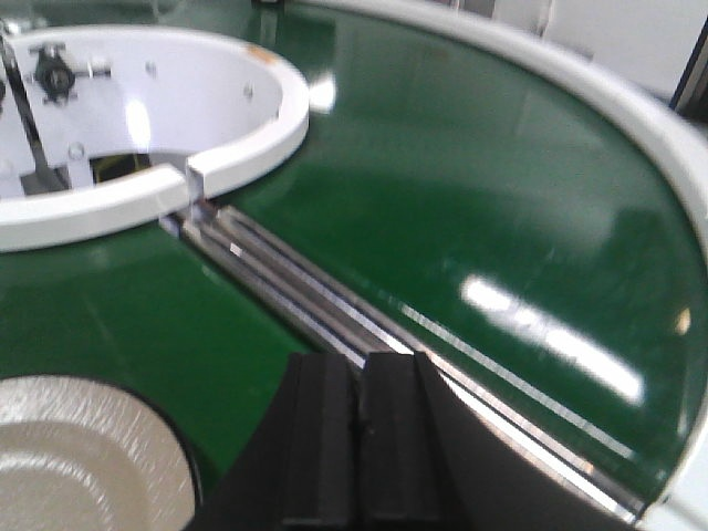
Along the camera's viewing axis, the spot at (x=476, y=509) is 70 millimetres out.
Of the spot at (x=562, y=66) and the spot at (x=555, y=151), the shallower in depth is the spot at (x=555, y=151).
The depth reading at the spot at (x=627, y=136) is 841 millimetres.
